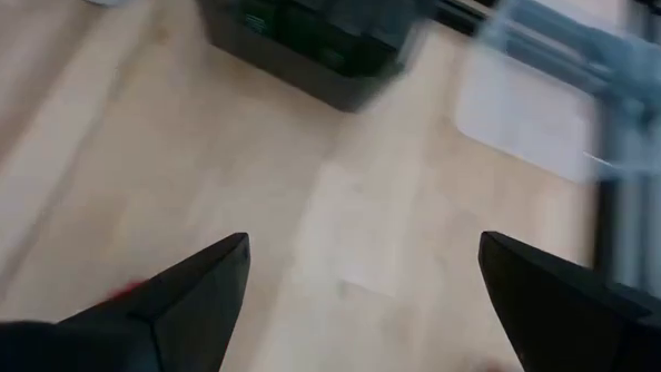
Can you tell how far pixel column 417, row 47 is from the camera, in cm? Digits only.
39.4
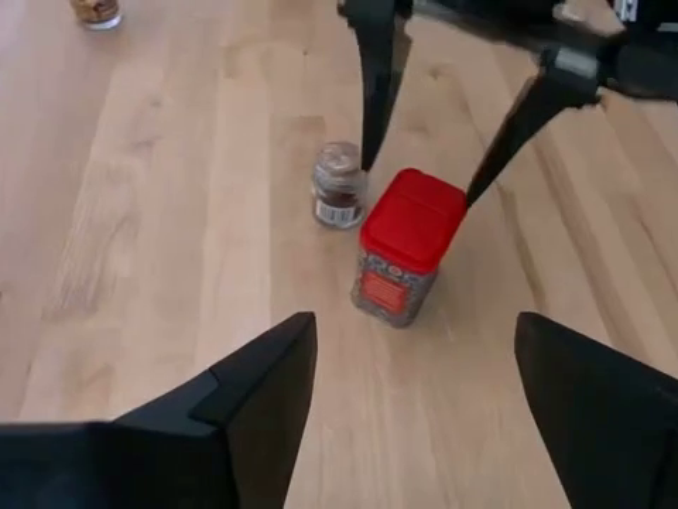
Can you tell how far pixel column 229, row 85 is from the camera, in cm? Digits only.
42.7
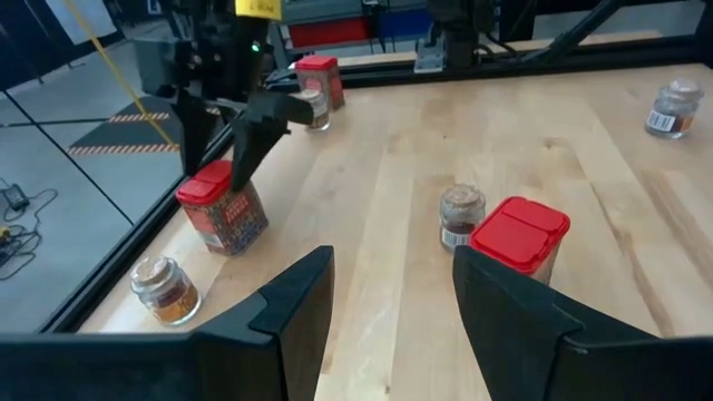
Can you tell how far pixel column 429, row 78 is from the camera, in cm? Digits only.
64.4
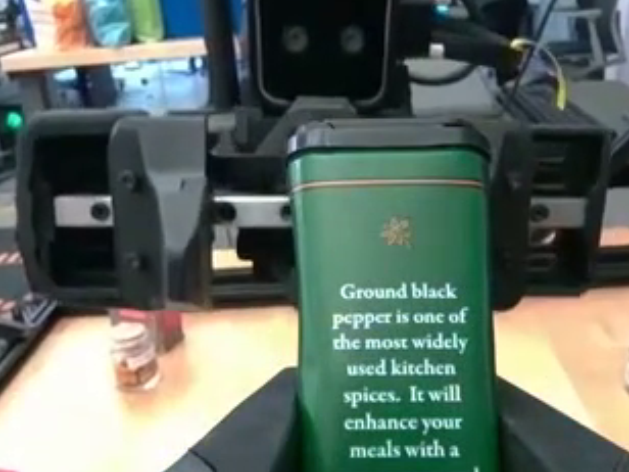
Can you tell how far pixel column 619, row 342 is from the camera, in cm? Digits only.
62.6
